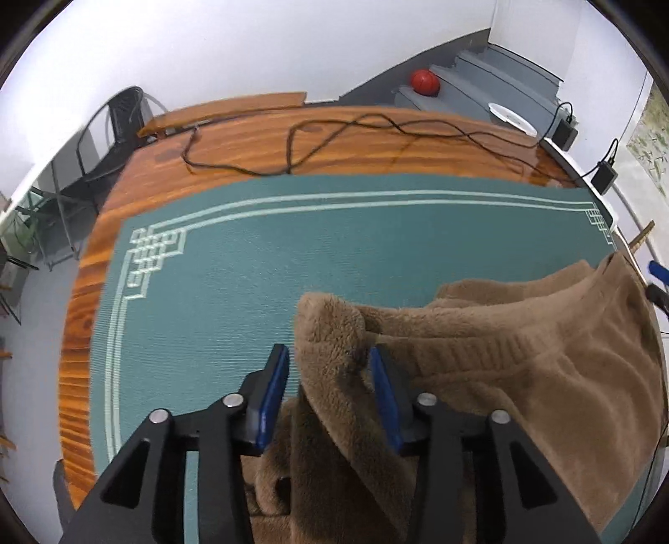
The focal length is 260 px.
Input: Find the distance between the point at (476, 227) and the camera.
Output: about 0.221 meters
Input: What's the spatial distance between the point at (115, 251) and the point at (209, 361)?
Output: about 0.177 meters
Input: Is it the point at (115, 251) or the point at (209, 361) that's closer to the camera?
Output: the point at (209, 361)
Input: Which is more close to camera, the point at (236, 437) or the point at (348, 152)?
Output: the point at (236, 437)
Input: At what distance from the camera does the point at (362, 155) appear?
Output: about 0.273 meters
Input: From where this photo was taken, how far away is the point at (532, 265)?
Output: about 0.202 meters
